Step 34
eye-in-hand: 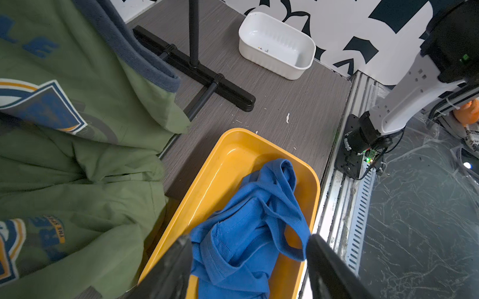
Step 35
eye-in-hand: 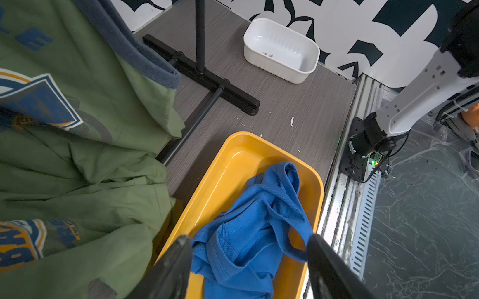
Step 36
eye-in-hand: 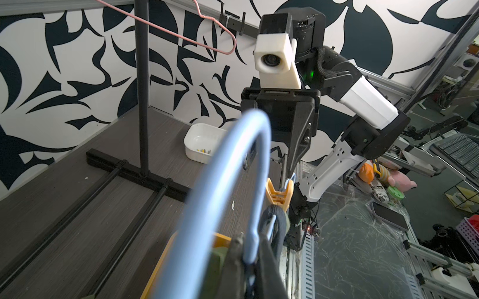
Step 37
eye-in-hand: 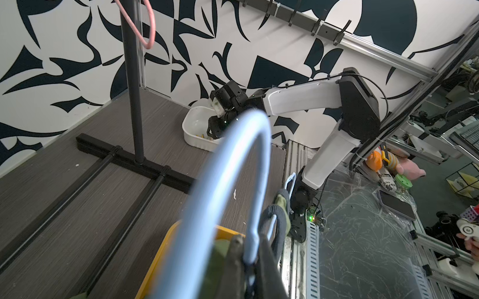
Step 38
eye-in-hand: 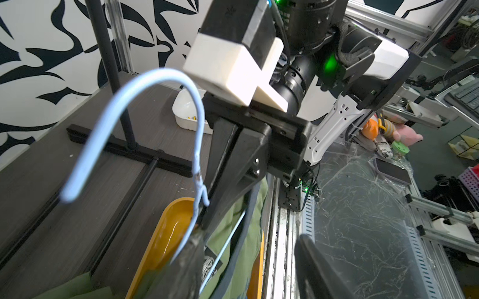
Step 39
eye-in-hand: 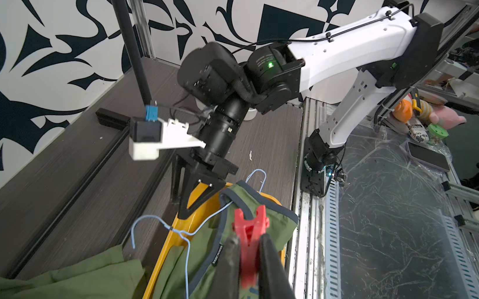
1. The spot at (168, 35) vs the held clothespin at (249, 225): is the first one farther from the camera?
Yes
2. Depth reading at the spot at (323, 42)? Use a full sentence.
Measured from the camera, the spot at (323, 42) is 27.5 cm away.
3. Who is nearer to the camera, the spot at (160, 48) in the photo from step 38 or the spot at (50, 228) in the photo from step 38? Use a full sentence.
The nearer to the camera, of the spot at (160, 48) in the photo from step 38 and the spot at (50, 228) in the photo from step 38, is the spot at (50, 228) in the photo from step 38.
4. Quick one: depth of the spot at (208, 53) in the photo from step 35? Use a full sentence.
The camera is separated from the spot at (208, 53) in the photo from step 35 by 62.8 cm.
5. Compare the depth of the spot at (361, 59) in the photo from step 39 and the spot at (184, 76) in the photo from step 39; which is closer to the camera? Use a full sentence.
Of the spot at (361, 59) in the photo from step 39 and the spot at (184, 76) in the photo from step 39, the camera is closer to the spot at (184, 76) in the photo from step 39.
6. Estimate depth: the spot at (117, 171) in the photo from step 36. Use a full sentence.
Measured from the camera, the spot at (117, 171) in the photo from step 36 is 62.3 cm away.
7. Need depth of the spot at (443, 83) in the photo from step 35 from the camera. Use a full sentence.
The distance between the lens and the spot at (443, 83) in the photo from step 35 is 32.4 cm.
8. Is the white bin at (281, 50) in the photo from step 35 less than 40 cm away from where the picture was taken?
No
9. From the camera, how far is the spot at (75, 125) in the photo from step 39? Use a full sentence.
The depth at the spot at (75, 125) in the photo from step 39 is 61.2 cm.
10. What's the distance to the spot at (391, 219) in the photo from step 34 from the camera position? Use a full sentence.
The depth at the spot at (391, 219) in the photo from step 34 is 51.8 cm.
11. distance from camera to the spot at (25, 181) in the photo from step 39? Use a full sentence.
The range from the camera to the spot at (25, 181) in the photo from step 39 is 51.4 cm.
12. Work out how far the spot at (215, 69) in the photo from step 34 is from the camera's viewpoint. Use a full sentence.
The z-distance from the camera to the spot at (215, 69) in the photo from step 34 is 58.9 cm.
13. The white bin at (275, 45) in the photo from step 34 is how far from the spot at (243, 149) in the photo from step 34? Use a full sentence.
A string stretched from the spot at (243, 149) in the photo from step 34 to the white bin at (275, 45) in the photo from step 34 would measure 41.0 cm.
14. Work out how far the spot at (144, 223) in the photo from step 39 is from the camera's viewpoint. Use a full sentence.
The camera sees the spot at (144, 223) in the photo from step 39 at a depth of 50.1 cm.
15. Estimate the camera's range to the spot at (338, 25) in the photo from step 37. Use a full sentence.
Relative to the camera, the spot at (338, 25) in the photo from step 37 sits at a depth of 56.0 cm.
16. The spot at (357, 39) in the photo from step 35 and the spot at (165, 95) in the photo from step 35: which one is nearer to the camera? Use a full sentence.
Looking at the spot at (357, 39) in the photo from step 35 and the spot at (165, 95) in the photo from step 35, the camera sits closer to the spot at (165, 95) in the photo from step 35.
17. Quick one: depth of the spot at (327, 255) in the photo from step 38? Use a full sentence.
Looking through the camera, the spot at (327, 255) in the photo from step 38 is about 56.5 cm away.
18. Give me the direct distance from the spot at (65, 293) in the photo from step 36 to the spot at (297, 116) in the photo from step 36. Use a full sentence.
The distance from the spot at (65, 293) in the photo from step 36 to the spot at (297, 116) in the photo from step 36 is 57.5 cm.
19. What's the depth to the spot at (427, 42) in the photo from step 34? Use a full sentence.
The distance between the lens and the spot at (427, 42) in the photo from step 34 is 28.2 cm.
